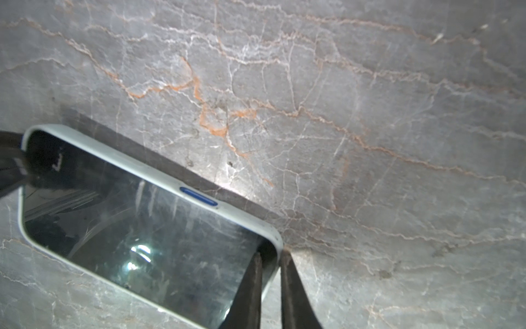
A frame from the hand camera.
required lateral move for the phone seen at [106, 214] - Left
gripper advance to level with the phone seen at [106, 214] - 1.8 cm
the phone seen at [106, 214] up/down offset (gripper frame) - 1.5 cm up
